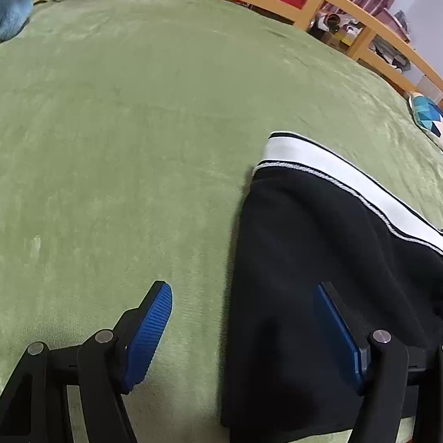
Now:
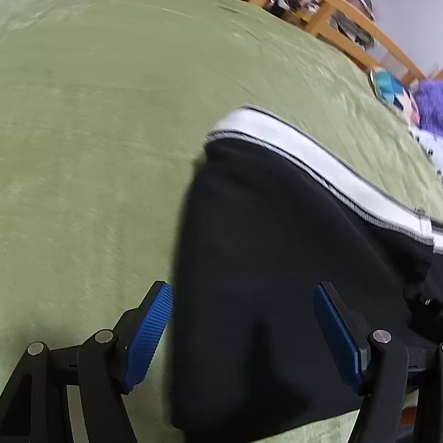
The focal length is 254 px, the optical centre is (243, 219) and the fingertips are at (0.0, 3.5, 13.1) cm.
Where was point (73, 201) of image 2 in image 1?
[156, 222]
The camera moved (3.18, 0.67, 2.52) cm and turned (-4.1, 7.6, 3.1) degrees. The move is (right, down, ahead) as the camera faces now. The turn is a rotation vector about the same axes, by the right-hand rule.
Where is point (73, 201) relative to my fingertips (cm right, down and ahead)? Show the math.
In image 1: (156, 222)
Lens distortion: too large to triangulate
Estimated depth ≈ 15.6 cm
Right of the camera ≈ -12.5 cm
Down from the camera ≈ -1.4 cm
Offset = (right, down, depth) − fingertips = (-12.5, -1.4, 15.6) − (0.0, 3.5, 13.1) = (-12.5, -4.9, 2.5) cm
Between the fingers? no
